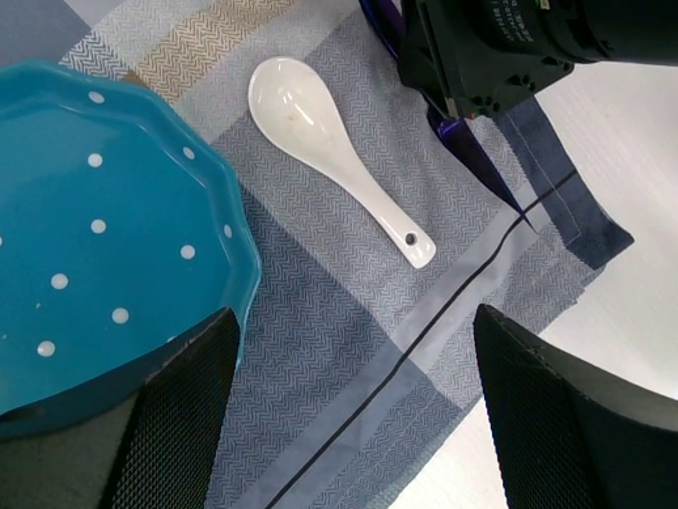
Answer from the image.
* **pixel (220,266) camera depth:** 25 cm
* **white ceramic spoon visible:** Yes
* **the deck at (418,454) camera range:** Not in frame
* **depth at pixel (233,497):** 25 cm
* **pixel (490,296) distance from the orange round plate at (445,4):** No orange round plate in this image
